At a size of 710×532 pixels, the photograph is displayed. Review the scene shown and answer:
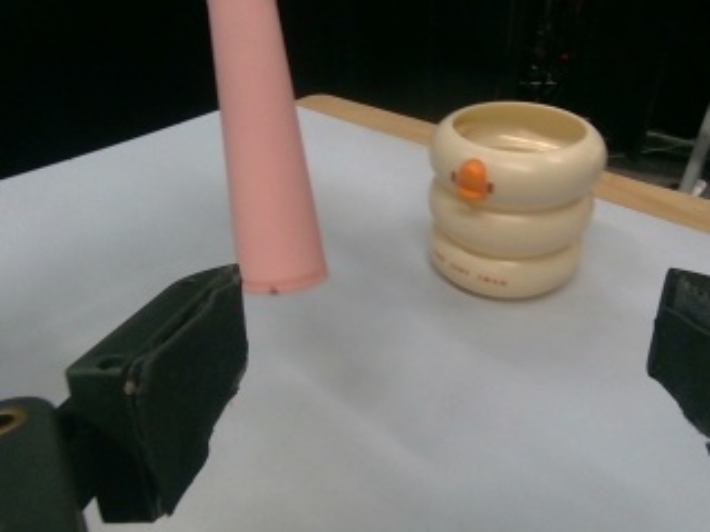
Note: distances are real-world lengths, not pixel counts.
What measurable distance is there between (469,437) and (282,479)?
8.8cm

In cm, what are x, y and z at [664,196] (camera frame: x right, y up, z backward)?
(28.9, 6.5, -42.5)

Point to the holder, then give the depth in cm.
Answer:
(513,200), 25.1 cm

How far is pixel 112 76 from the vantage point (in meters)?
0.82

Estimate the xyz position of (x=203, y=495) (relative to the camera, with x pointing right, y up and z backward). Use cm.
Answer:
(-6.6, -10.1, -21.7)

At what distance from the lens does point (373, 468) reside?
21.9 centimetres

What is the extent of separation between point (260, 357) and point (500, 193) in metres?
0.16

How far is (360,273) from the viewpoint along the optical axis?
335 millimetres

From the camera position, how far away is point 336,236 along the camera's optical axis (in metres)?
0.37

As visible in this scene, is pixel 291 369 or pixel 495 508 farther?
pixel 291 369

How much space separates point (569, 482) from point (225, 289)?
18.8 centimetres

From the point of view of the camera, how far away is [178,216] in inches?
16.39

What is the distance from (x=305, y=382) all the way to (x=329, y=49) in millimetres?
1242

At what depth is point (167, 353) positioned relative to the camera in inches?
2.75

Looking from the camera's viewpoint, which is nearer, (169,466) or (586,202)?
(169,466)

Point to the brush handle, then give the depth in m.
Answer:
(262, 156), 0.150 m

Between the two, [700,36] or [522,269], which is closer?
[522,269]

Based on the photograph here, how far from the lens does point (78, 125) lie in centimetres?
82.4

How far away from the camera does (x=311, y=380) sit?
0.26 meters
